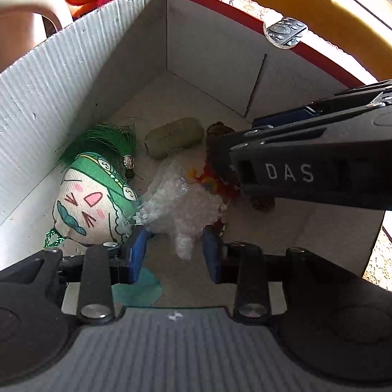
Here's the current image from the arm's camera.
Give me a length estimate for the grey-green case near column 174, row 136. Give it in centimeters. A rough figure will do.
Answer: 5 cm.
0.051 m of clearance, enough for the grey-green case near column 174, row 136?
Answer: Yes.
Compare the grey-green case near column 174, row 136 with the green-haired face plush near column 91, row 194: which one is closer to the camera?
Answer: The green-haired face plush.
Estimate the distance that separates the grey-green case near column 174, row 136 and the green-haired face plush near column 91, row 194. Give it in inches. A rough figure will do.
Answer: 3 in.
